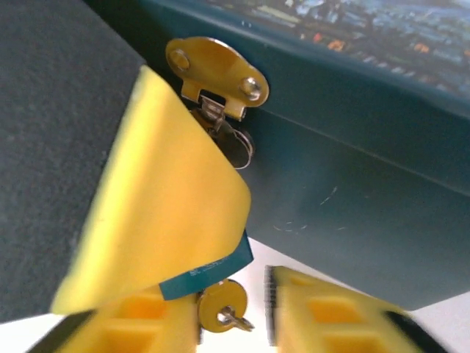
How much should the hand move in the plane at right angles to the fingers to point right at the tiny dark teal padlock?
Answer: 0.2 inches to the left; 0.8 inches up
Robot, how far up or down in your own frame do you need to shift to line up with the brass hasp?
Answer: 2.5 inches up
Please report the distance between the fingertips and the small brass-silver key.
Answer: 0.8 inches
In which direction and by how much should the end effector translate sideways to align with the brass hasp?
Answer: 0.2 inches to the left
